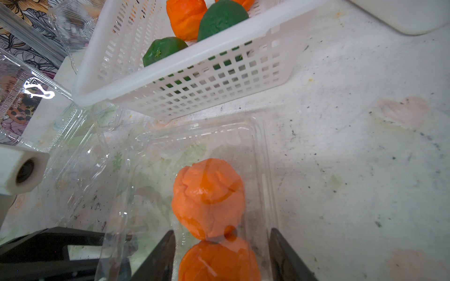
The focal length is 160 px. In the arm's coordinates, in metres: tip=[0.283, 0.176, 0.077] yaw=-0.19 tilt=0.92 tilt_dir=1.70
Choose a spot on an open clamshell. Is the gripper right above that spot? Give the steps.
Open clamshell: pixel (264, 151)
Spot straight below the gripper: (248, 229)
Error right in the image ≈ 0.023 m
Error up in the image ≈ 0.074 m
Image right, in the arm's axes = (cos(yaw), sin(yaw)) = (cos(-0.19), sin(-0.19)) = (0.982, -0.189)
Image up, in the arm's axes = (-sin(yaw), cos(yaw)) = (0.189, 0.982)
Move = error right · image right + error up · image up = 0.023 · (0.982, -0.189) + 0.074 · (0.189, 0.982) = (0.037, 0.068) m
New position = tip + move = (0.283, 0.176) + (0.037, 0.068) = (0.320, 0.244) m
Distance to move = √(0.037² + 0.068²) = 0.077 m
Lined up (within 0.02 m)? 0.077 ≥ 0.02, so no
